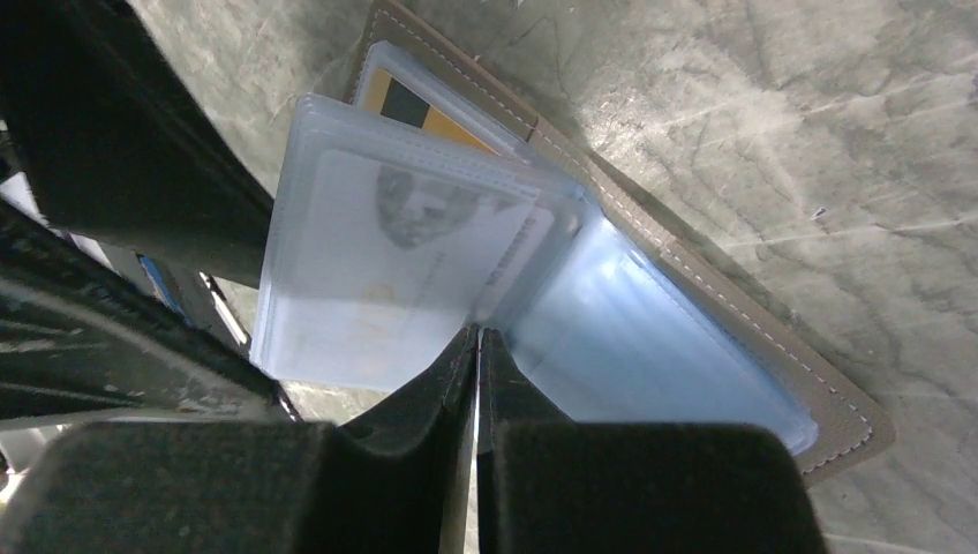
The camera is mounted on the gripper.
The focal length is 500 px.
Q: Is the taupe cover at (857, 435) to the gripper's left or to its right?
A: Right
